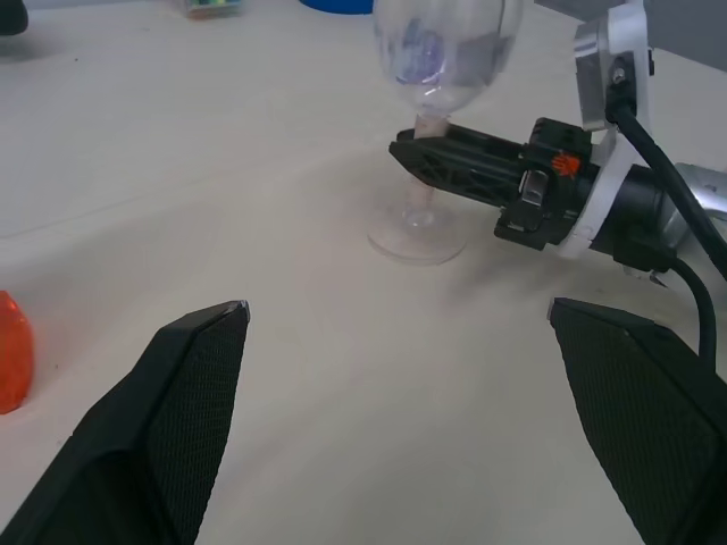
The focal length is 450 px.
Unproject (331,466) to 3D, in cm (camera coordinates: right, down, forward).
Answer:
(-1.4, 7.9, 18.5)

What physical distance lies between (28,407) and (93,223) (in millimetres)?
123

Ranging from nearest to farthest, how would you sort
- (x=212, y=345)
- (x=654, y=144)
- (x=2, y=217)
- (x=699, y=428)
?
(x=699, y=428), (x=212, y=345), (x=654, y=144), (x=2, y=217)

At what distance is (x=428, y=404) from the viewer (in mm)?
211

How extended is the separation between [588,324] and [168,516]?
8.0 cm

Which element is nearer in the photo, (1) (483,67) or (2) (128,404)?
(2) (128,404)

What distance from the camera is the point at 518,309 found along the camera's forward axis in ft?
0.843

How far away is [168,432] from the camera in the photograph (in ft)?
0.207

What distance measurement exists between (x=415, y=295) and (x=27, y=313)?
0.202 m

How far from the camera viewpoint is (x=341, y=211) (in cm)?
30.1

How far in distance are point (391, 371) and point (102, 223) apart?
0.199m

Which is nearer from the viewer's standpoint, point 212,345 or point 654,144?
point 212,345

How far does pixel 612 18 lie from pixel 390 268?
0.160 m

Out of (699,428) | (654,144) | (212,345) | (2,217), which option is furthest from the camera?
(2,217)

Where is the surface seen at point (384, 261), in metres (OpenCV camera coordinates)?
(0.012, -0.008, 0.274)

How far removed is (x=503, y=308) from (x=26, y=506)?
237 millimetres

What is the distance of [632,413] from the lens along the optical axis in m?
0.073

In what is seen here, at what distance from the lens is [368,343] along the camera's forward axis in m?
0.232

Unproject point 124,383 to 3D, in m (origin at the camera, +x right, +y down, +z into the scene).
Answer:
(-0.036, 0.016, 0.066)

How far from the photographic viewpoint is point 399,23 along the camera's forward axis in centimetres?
19.4

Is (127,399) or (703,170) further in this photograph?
(703,170)

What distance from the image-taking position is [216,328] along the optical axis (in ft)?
0.274

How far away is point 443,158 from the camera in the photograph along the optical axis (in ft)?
0.752
